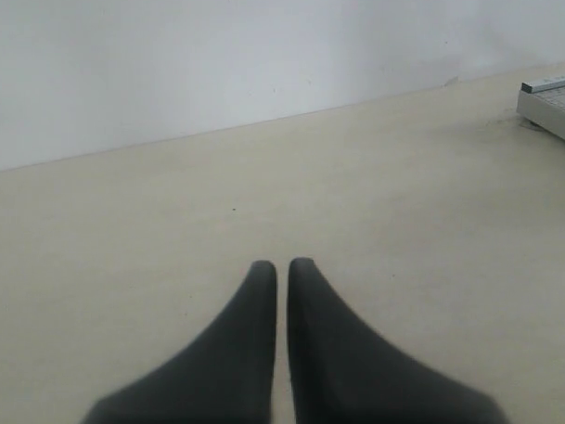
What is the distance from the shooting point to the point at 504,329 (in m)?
0.324

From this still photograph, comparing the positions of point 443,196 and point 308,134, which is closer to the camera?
point 443,196

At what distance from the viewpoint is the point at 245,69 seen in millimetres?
642

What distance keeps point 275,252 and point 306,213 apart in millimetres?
67

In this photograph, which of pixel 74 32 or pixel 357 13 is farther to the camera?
pixel 357 13

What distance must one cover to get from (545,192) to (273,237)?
0.268 m

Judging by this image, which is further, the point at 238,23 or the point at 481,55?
the point at 481,55

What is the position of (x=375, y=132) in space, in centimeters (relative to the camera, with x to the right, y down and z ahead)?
(12.5, -10.8, 61.3)

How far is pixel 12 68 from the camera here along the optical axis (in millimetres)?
586

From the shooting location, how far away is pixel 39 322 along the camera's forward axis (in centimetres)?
39.5

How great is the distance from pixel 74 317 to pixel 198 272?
107 mm

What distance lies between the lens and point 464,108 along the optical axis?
64.0cm

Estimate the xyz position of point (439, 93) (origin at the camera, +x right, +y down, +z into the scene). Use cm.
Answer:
(24.1, -18.3, 69.8)

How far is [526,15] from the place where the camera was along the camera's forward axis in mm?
673

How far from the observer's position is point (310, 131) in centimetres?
64.4

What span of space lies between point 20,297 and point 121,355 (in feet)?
0.470

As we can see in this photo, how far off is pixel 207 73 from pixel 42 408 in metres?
0.457

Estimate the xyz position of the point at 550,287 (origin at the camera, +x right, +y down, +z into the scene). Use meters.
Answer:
(0.201, 0.056, 0.350)

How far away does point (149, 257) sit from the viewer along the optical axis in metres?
0.449

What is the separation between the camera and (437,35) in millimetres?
666

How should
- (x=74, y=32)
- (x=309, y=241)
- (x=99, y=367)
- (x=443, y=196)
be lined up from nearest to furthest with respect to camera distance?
(x=99, y=367)
(x=309, y=241)
(x=443, y=196)
(x=74, y=32)

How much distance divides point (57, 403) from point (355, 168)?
1.219 feet

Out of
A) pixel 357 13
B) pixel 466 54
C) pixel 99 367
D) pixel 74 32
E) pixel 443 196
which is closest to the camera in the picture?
pixel 99 367
